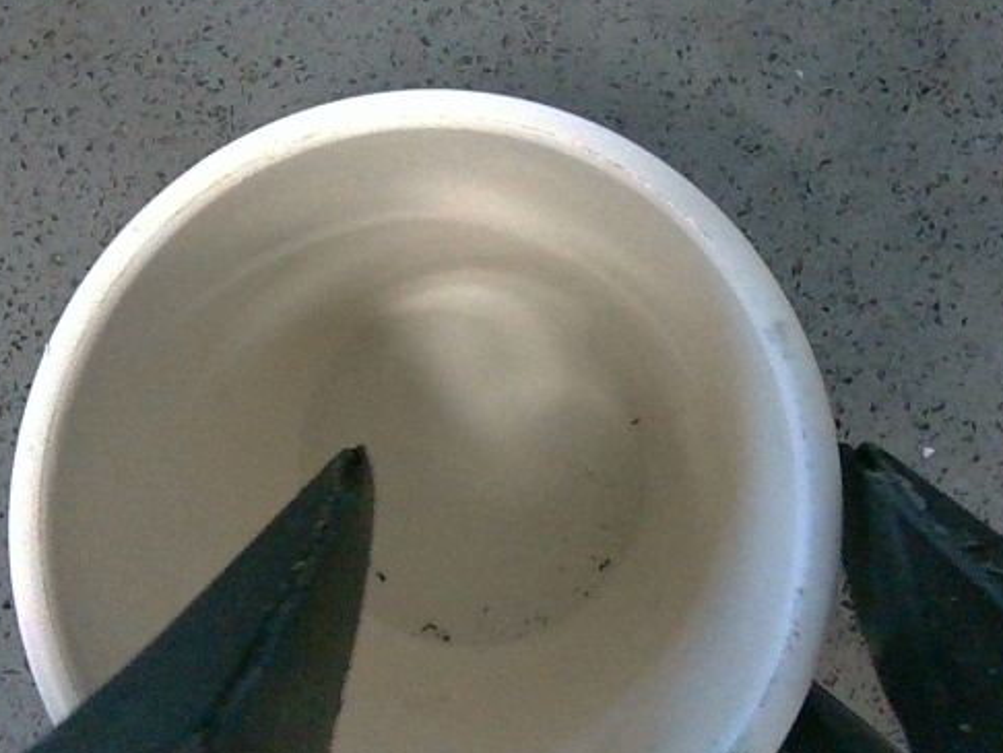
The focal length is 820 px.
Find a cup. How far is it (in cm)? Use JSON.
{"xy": [465, 291], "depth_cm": 16.5}
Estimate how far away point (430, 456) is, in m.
0.171
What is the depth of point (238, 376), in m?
0.131
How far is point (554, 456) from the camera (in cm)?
17.1
